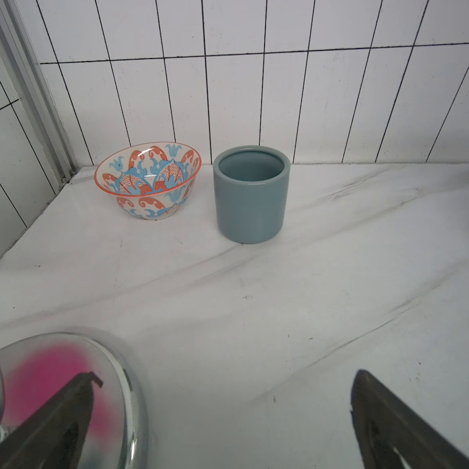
I'd like to know the width of the cup.
(A) 6.7 cm (B) 13.6 cm
(A)
Please estimate the real-world length of the cup, taking its longest visible dimension.
(A) 13.6 cm (B) 9.5 cm
(B)
